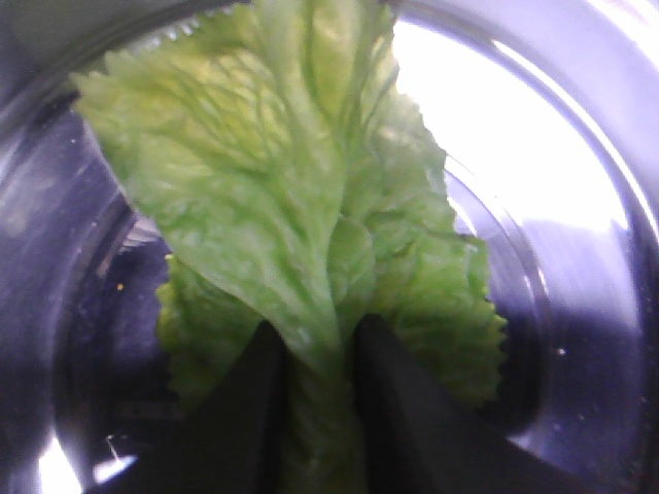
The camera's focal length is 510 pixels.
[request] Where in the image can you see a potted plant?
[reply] Not in view
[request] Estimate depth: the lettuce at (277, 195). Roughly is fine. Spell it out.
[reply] Ten centimetres
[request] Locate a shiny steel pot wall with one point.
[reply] (535, 134)
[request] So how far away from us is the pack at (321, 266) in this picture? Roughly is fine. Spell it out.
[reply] Not found
